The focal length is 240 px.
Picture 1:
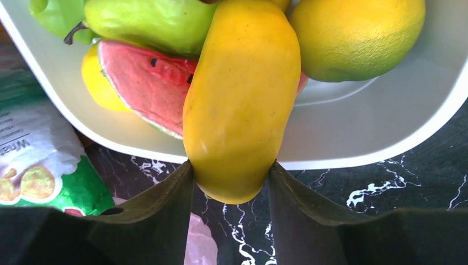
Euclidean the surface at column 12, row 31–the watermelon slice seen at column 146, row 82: 4.1 inches
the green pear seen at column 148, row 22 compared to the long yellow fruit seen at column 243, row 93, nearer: The long yellow fruit
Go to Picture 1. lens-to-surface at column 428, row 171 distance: 9.1 inches
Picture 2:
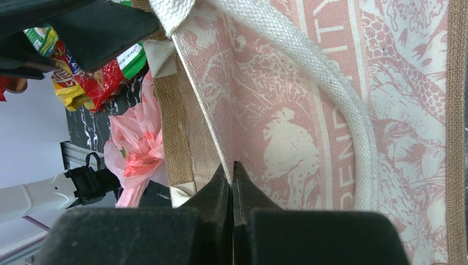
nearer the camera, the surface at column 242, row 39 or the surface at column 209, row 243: The surface at column 209, row 243
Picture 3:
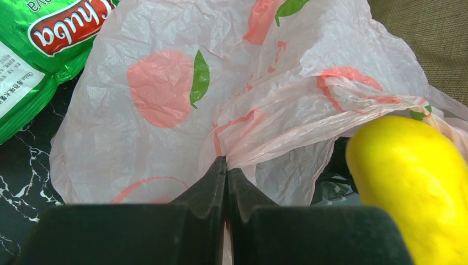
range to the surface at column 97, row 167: 8.3 inches
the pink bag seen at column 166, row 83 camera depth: 8.6 inches
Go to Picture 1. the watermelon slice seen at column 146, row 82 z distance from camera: 5.7 inches
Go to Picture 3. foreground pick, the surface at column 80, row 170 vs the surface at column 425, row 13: The surface at column 80, row 170
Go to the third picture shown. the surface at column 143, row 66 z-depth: 8.5 inches
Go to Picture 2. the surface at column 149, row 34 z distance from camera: 8.1 inches
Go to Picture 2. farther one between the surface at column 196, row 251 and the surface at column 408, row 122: The surface at column 408, row 122
